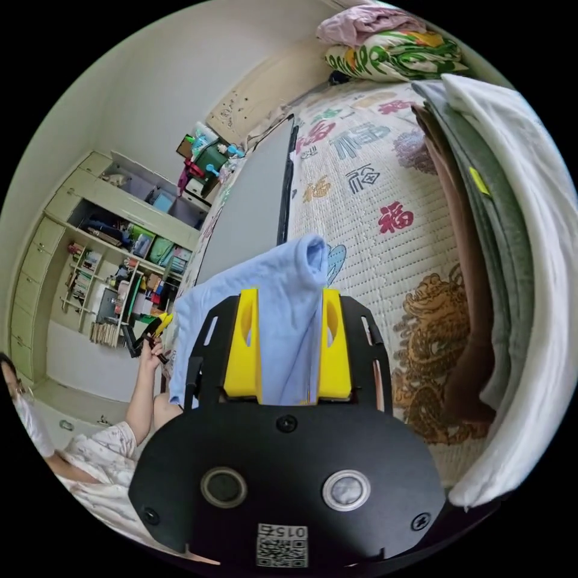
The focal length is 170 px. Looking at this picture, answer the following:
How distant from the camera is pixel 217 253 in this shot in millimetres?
591

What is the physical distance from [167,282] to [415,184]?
2910mm

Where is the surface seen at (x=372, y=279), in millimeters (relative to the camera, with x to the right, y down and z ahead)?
(118, -18, 216)

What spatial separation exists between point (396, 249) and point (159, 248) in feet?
10.302

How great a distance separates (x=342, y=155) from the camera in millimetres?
337

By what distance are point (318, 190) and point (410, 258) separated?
0.268 meters

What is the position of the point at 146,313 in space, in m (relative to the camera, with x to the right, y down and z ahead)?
(-2.262, 0.324, 2.173)

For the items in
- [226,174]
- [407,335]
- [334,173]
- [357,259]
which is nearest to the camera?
[407,335]

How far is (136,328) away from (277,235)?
270.6 cm

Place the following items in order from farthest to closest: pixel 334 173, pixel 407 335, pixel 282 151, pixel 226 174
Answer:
pixel 226 174 > pixel 282 151 > pixel 334 173 > pixel 407 335

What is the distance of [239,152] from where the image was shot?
4.665 ft

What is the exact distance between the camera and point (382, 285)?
20.5cm

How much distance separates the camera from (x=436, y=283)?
0.516 feet

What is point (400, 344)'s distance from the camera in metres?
0.167

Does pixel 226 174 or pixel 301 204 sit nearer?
pixel 301 204

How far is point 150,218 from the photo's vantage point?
82.77 inches

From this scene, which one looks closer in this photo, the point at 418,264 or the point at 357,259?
the point at 418,264

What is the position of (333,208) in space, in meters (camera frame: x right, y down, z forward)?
(0.092, -0.166, 0.303)

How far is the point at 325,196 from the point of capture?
0.330 m

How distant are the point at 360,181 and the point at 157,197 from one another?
11.812ft

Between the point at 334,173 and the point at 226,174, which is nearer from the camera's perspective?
the point at 334,173

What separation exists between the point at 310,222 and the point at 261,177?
0.447 metres

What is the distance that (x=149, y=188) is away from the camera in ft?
7.072
